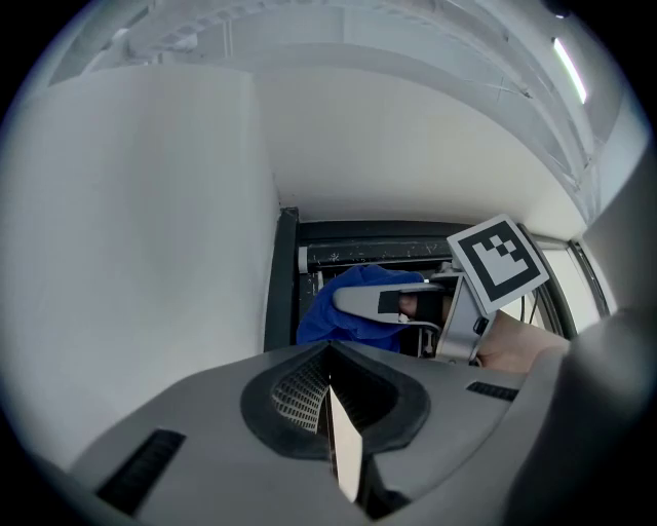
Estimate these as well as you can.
<question>Along the viewing direction, how far away is the spot at (361, 367)?</question>
<answer>The spot at (361, 367) sits about 7.1 centimeters away.</answer>
<question>What is the depth value of the spot at (238, 172)?</question>
<answer>13.9 centimeters or so.</answer>
<question>Tell me how far into the scene the spot at (253, 350) sits, measured from the camera.</question>
<answer>16.2 centimeters, roughly.</answer>
<question>Give me the range from the camera to the spot at (336, 246).</question>
<answer>Estimated at 29.1 centimeters.</answer>
